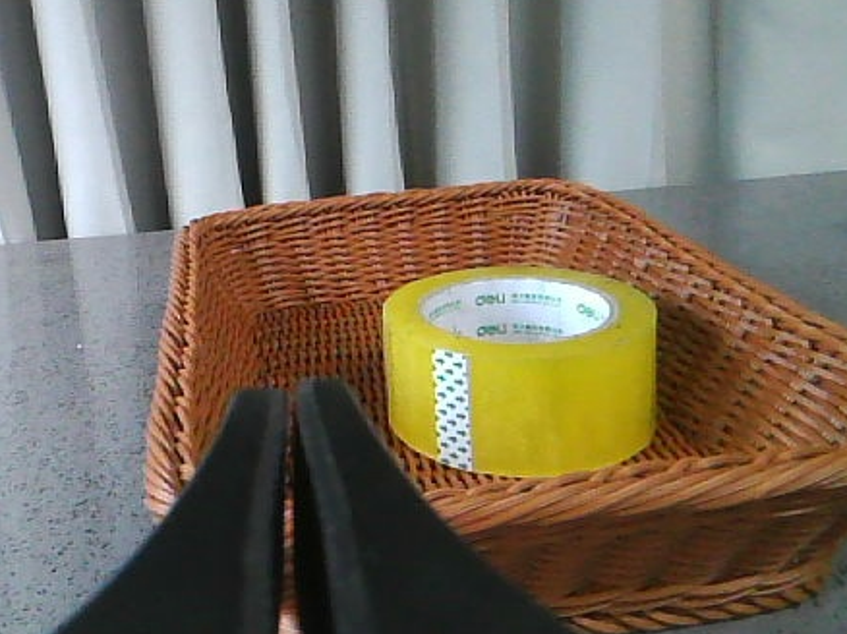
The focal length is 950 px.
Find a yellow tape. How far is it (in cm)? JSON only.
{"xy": [519, 366], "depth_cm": 34.7}
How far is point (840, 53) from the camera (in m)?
0.76
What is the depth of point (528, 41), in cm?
77.6
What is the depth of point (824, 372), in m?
0.33
